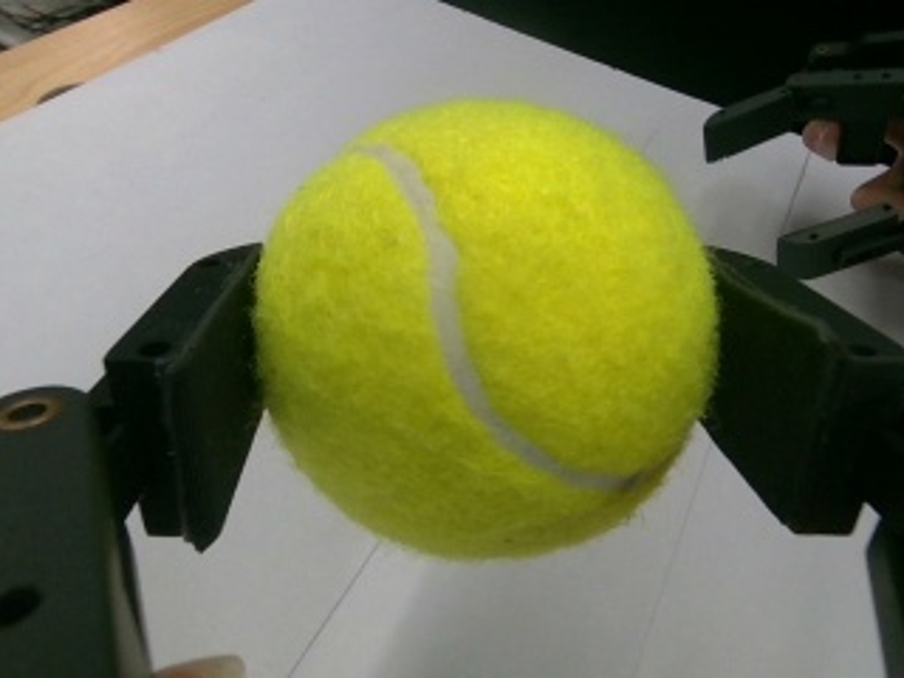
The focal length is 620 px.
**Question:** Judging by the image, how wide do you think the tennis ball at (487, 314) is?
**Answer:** 54 mm

